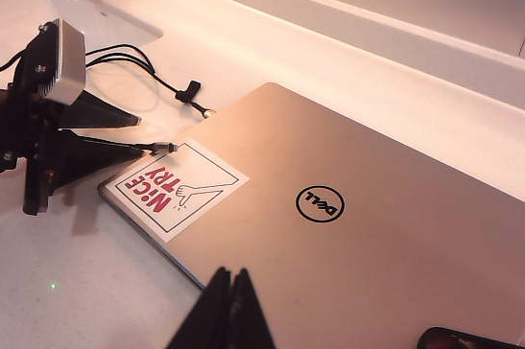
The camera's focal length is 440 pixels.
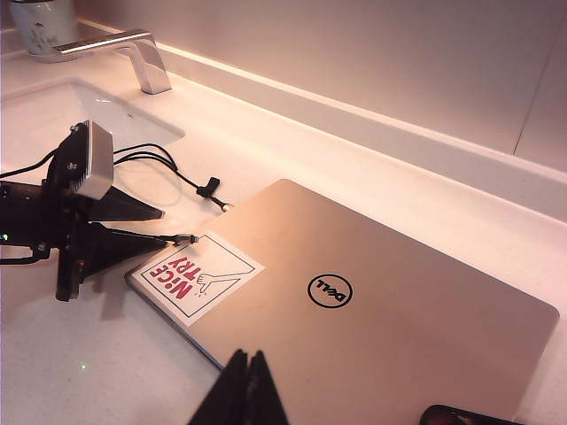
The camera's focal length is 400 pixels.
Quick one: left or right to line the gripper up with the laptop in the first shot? right
